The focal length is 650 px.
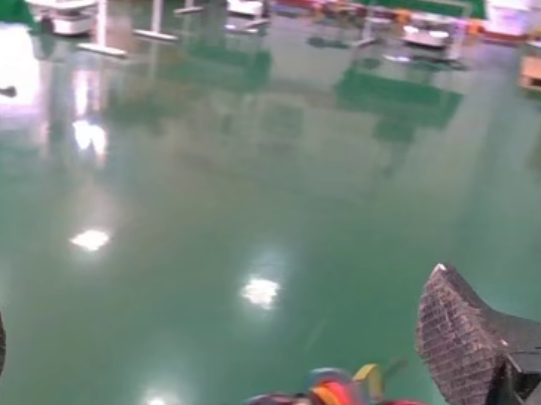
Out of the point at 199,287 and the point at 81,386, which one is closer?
the point at 81,386

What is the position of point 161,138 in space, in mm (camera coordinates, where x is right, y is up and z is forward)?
(-632, 364, 3684)

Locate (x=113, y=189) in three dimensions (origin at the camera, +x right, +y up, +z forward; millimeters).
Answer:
(-750, 65, 3023)

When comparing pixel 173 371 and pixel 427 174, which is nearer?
pixel 173 371

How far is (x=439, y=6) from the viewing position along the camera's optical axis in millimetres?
6920

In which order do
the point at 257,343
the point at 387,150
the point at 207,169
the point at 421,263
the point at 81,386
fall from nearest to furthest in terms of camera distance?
the point at 81,386
the point at 257,343
the point at 421,263
the point at 207,169
the point at 387,150

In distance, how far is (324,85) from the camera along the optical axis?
5192 millimetres

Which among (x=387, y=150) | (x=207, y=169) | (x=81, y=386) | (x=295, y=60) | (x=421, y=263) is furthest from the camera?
(x=295, y=60)

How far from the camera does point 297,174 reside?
3547 mm

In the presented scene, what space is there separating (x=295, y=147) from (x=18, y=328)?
2220 mm

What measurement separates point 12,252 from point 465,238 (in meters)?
2.044

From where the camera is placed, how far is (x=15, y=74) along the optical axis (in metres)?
4.407

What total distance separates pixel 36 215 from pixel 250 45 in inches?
149.08

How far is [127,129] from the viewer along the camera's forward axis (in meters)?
3.735

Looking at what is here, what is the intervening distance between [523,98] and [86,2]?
383.3 centimetres

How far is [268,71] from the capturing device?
5309mm

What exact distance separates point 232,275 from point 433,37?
17.887ft

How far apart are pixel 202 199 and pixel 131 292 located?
87.5 cm

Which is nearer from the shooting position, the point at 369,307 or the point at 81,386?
the point at 81,386

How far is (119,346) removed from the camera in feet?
6.619

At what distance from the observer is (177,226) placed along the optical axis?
2806 millimetres

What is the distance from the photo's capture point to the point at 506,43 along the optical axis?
792.8 cm

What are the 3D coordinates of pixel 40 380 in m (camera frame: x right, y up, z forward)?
(-0.678, -0.527, 1.811)
